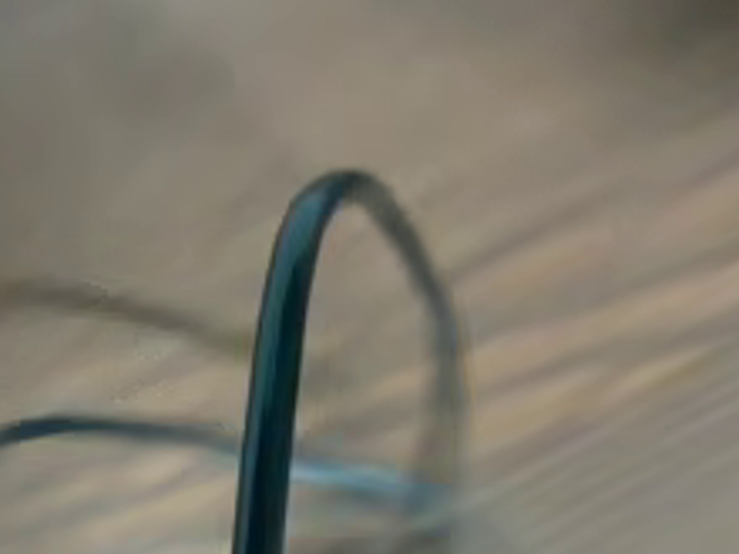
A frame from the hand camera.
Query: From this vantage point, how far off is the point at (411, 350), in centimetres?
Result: 31.0
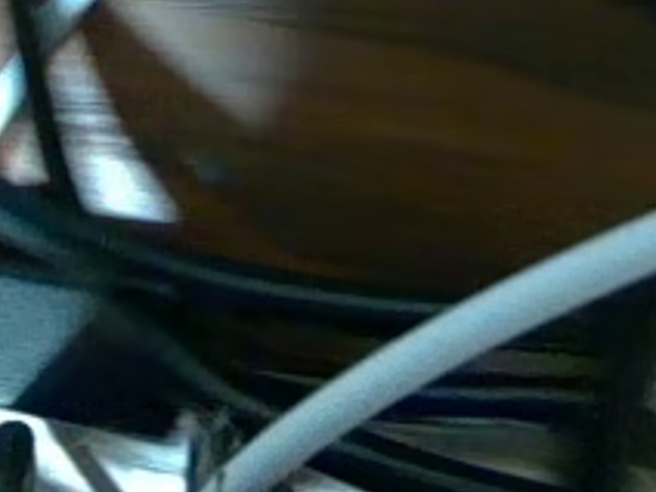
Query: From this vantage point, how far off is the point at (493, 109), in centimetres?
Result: 8.8
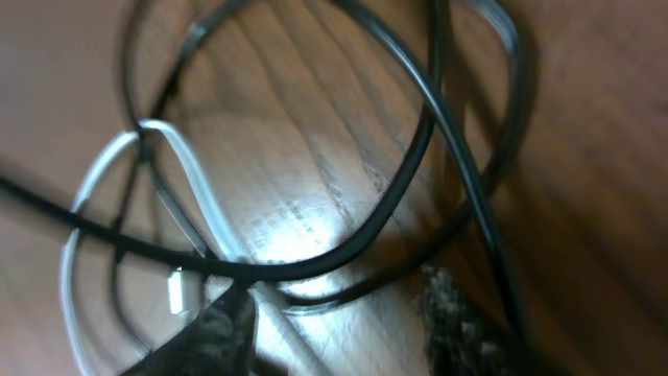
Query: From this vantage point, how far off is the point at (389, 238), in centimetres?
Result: 11.1
